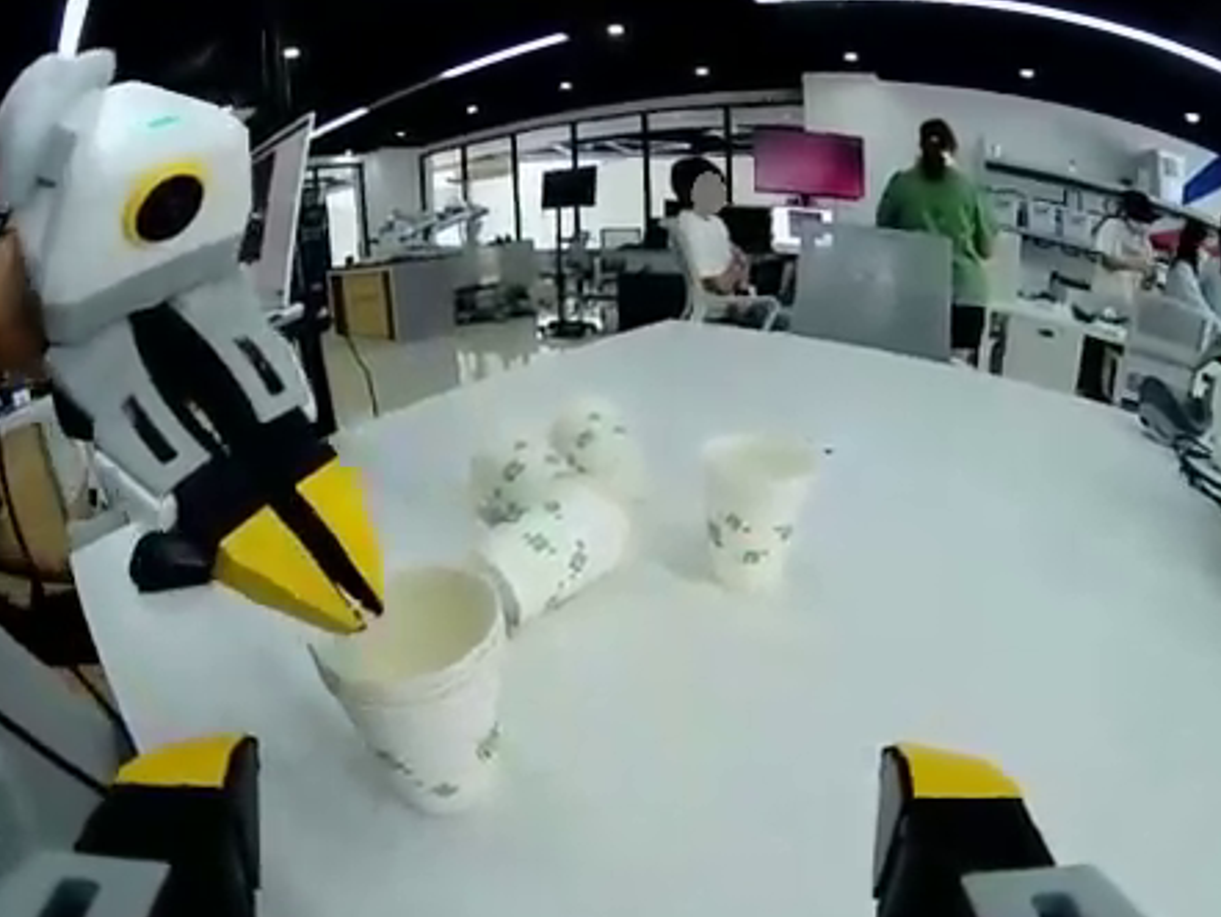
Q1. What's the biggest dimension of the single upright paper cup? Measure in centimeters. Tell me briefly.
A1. around 10.2 cm

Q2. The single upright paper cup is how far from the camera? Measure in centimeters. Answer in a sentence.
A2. The camera is 33.0 cm from the single upright paper cup.

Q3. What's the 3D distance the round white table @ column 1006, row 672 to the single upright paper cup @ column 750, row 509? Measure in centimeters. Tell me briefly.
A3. roughly 19.5 cm

